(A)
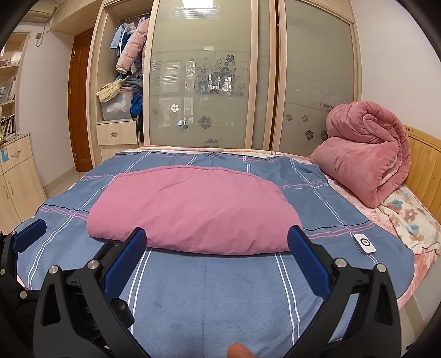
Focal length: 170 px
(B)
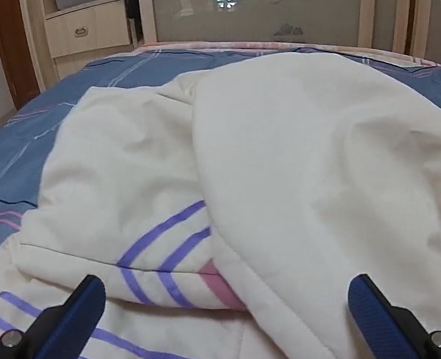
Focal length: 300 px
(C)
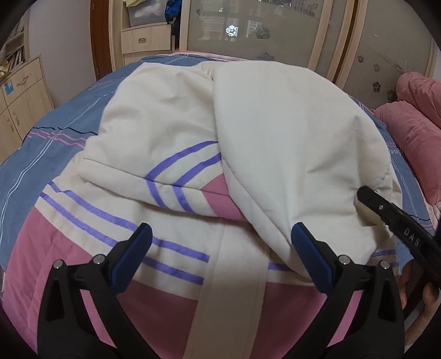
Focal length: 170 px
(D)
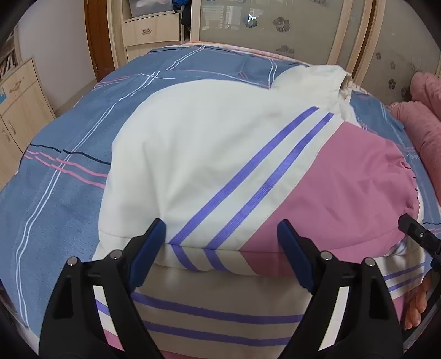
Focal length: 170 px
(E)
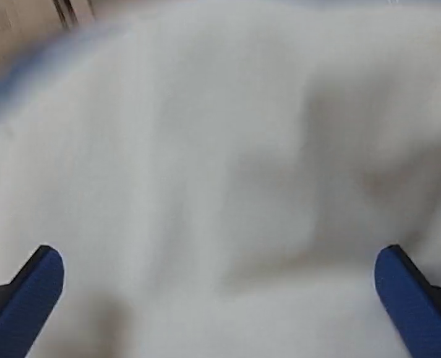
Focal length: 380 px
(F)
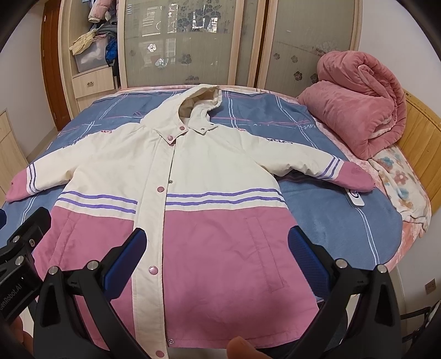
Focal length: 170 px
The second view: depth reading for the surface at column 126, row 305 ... 6.9 inches
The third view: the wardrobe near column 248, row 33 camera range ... 28.0 inches
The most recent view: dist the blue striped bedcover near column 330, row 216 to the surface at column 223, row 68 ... 43.9 inches
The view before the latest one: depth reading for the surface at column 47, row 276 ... 4.0 inches
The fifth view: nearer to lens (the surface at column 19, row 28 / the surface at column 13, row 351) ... The surface at column 13, row 351
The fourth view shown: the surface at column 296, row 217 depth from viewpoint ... 4.7 inches
